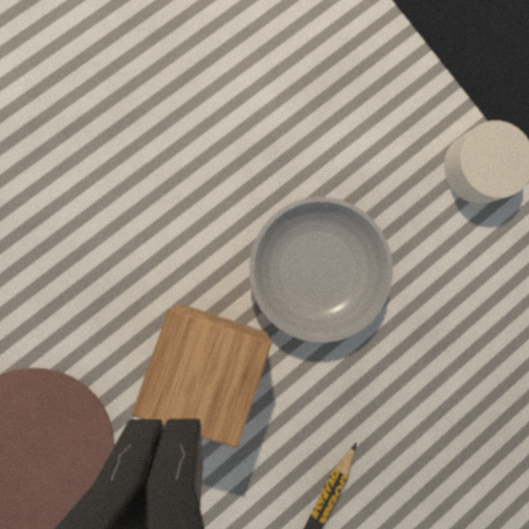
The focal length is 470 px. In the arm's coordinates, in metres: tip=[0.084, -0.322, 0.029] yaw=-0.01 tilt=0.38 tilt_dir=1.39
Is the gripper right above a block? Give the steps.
Block: at (204, 373)
Where the gripper would land: (196, 374)
Gap right in the image: about 0.004 m
Gap up in the image: about 0.001 m
Image right, in the arm's axes = (cos(yaw), sin(yaw)) = (cos(-0.01), sin(-0.01)) = (1.000, -0.010)
Image up, in the arm's axes = (-sin(yaw), cos(yaw)) = (0.010, 1.000)
Move = gap right * image right + gap up * image up = 0.004 * (1.000, -0.010) + 0.001 * (0.010, 1.000) = (0.004, 0.001) m
Goal = tip + move = (0.084, -0.322) + (0.004, 0.001) = (0.088, -0.321) m
Length of the move = sqrt(0.004^2 + 0.001^2) = 0.004 m
Lined up (within 0.02 m)? 0.004 < 0.02, so yes
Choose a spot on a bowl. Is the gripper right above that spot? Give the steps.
Bowl: at (321, 269)
Where the gripper would land: (196, 374)
Gap right in the image: about 0.073 m
Gap up in the image: about 0.055 m
Image right, in the arm's axes = (cos(yaw), sin(yaw)) = (cos(-0.01), sin(-0.01)) = (1.000, -0.010)
Image up, in the arm's axes = (-sin(yaw), cos(yaw)) = (0.010, 1.000)
Move = gap right * image right + gap up * image up = 0.073 * (1.000, -0.010) + 0.055 * (0.010, 1.000) = (0.074, 0.054) m
Goal = tip + move = (0.084, -0.322) + (0.074, 0.054) = (0.158, -0.268) m
Length of the move = sqrt(0.074^2 + 0.054^2) = 0.092 m
Lined up (within 0.02 m)? 0.092 >= 0.02, so no
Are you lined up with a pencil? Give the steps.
Pencil: at (330, 493)
Where the gripper would land: (196, 374)
Gap right in the image: about 0.078 m
Gap up in the image: about -0.081 m
Image right, in the arm's axes = (cos(yaw), sin(yaw)) = (cos(-0.01), sin(-0.01)) = (1.000, -0.010)
Image up, in the arm's axes = (-sin(yaw), cos(yaw)) = (0.010, 1.000)
Move = gap right * image right + gap up * image up = 0.078 * (1.000, -0.010) + (-0.081) * (0.010, 1.000) = (0.077, -0.082) m
Goal = tip + move = (0.084, -0.322) + (0.077, -0.082) = (0.161, -0.404) m
Length of the move = sqrt(0.077^2 + (-0.082)^2) = 0.112 m
Lined up (within 0.02 m)? 0.112 >= 0.02, so no
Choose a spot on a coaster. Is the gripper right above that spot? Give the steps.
Coaster: at (24, 449)
Where the gripper would land: (196, 374)
Gap right in the image: about -0.102 m
Gap up in the image: about -0.051 m
Image right, in the arm's axes = (cos(yaw), sin(yaw)) = (cos(-0.01), sin(-0.01)) = (1.000, -0.010)
Image up, in the arm's axes = (-sin(yaw), cos(yaw)) = (0.010, 1.000)
Move = gap right * image right + gap up * image up = -0.102 * (1.000, -0.010) + (-0.051) * (0.010, 1.000) = (-0.103, -0.050) m
Goal = tip + move = (0.084, -0.322) + (-0.103, -0.050) = (-0.019, -0.372) m
Length of the move = sqrt((-0.103)^2 + (-0.050)^2) = 0.114 m
Lined up (within 0.02 m)? 0.114 >= 0.02, so no
